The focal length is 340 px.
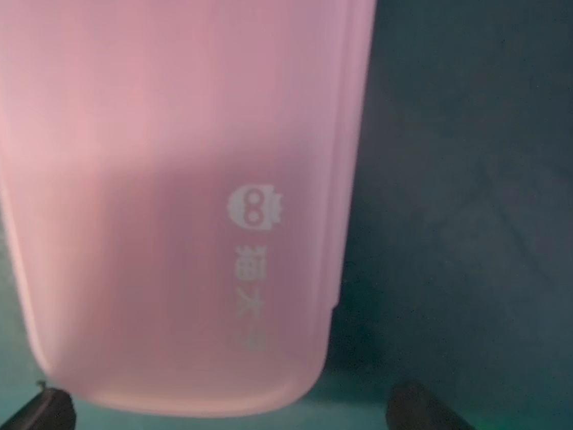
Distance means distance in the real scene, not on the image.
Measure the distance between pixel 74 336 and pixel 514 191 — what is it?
0.118 metres

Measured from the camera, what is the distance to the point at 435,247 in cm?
10.4

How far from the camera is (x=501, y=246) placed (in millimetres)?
106

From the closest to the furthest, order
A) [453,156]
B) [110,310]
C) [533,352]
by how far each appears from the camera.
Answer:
1. [110,310]
2. [453,156]
3. [533,352]

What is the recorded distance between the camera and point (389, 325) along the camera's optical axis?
109mm

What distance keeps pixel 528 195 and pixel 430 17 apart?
0.165 ft

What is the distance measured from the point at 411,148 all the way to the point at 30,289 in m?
0.101

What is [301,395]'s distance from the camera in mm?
105

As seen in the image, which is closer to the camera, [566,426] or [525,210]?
[525,210]

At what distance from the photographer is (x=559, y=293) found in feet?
0.372

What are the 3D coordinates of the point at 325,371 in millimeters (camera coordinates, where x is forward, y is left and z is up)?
(111, -11, -46)

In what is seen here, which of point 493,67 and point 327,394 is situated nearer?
point 493,67

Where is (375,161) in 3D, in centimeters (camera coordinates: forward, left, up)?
(9.4, -2.2, 1.3)

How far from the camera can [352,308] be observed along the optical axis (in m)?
0.106

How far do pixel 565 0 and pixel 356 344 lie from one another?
92 millimetres

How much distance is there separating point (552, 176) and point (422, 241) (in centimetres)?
3.4

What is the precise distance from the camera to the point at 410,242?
0.335 ft

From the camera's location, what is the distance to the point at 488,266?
4.24 inches

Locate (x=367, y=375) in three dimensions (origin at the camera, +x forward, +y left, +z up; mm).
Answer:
(114, -24, -47)

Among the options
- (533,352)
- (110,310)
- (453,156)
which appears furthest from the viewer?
(533,352)

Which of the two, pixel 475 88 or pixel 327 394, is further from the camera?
pixel 327 394

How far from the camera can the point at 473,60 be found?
90 mm
